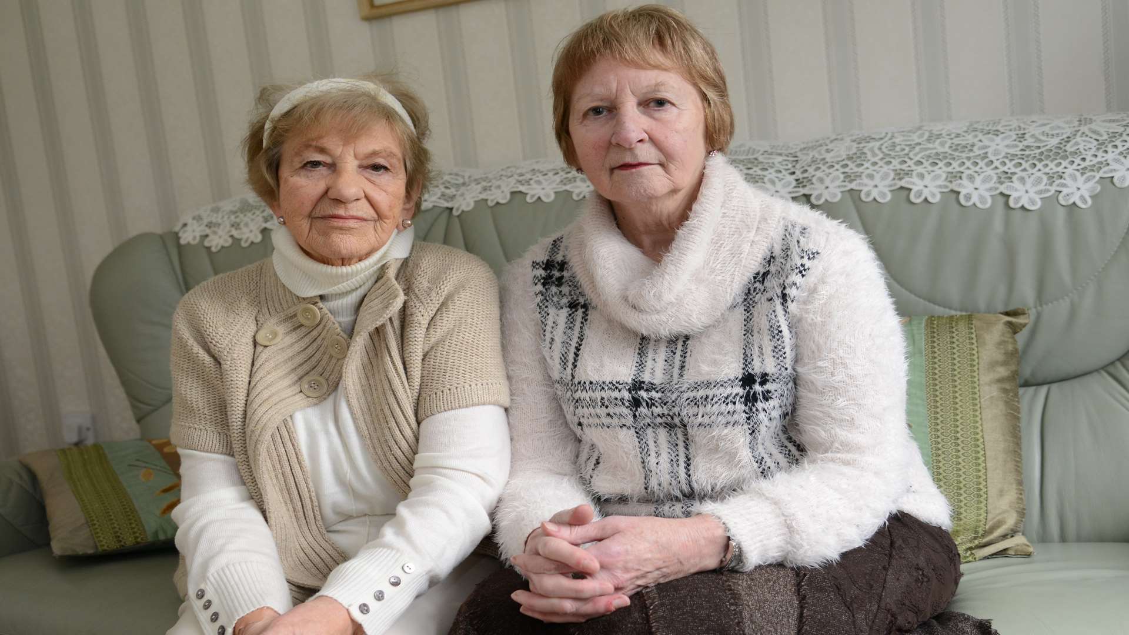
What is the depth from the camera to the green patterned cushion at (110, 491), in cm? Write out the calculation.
Edges: (20, 461), (179, 461)
Actual size across the view ~ 30.9 cm
Size in the image = 179 - 20 = 159 px
Focal length ~ 900 px
Distance = focal length * actual size / size in the image = 900 * 30.9 / 159 = 174.9 cm
